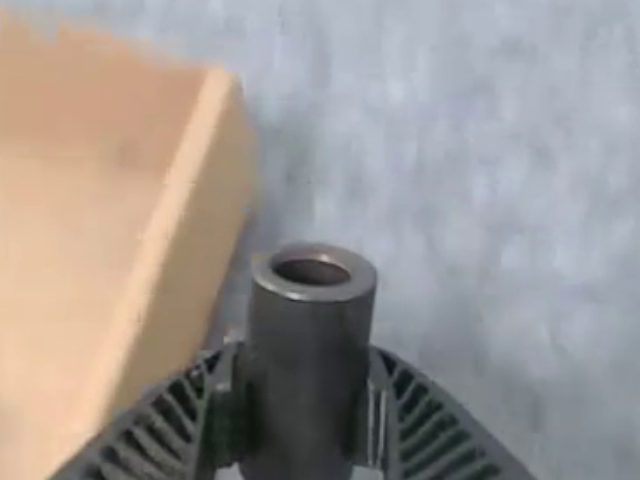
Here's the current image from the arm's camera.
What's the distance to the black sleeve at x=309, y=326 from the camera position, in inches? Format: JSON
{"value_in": 4.1}

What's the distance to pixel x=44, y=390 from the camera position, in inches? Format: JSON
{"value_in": 7.4}

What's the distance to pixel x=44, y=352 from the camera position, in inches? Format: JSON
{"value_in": 7.6}

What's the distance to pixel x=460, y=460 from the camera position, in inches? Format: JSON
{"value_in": 3.8}

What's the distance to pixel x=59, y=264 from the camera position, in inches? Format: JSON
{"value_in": 8.1}

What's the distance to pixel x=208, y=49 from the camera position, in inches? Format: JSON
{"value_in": 9.9}

